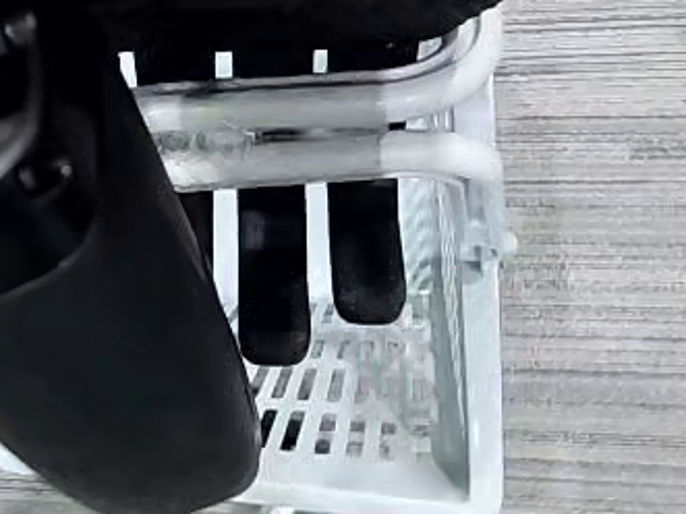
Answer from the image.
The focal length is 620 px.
Looking at pixel <297, 343> and pixel <237, 129>, what sits nearer the lens is pixel <237, 129>.
By my estimate, pixel <181, 427> is seven centimetres from the camera.
The real-world distance between pixel <396, 303> and pixel <593, 168> is approximately fifty-six centimetres.
